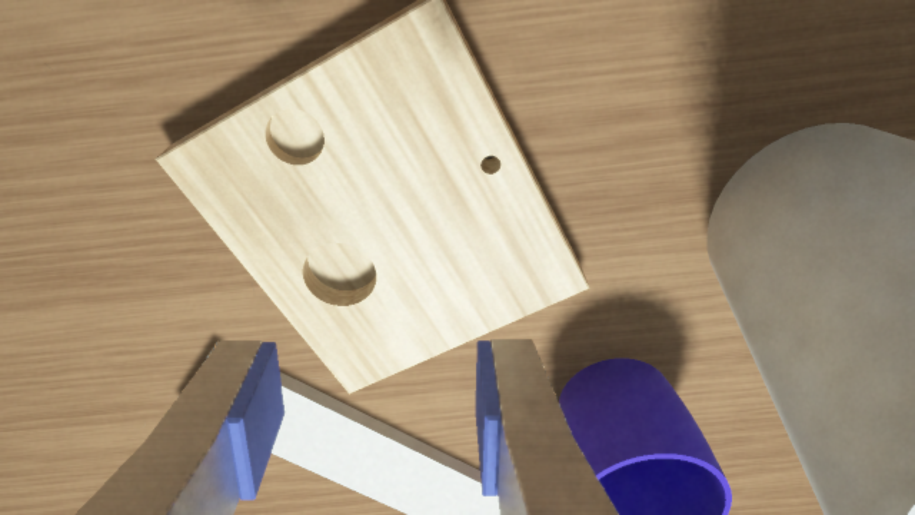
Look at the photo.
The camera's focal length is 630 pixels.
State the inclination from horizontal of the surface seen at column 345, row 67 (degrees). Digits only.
0
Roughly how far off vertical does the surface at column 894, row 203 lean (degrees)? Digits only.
7
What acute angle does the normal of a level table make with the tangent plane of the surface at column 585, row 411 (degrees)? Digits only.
5
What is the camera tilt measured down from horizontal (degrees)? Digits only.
60
